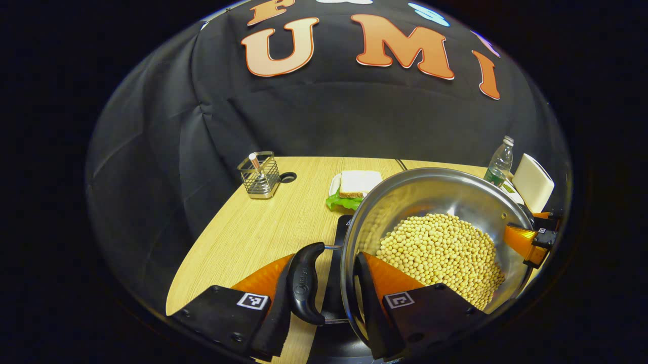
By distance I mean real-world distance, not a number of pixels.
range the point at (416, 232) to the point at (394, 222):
38 mm
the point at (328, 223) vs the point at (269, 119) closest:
the point at (328, 223)
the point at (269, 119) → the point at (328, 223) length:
493 mm
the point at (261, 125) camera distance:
578 mm
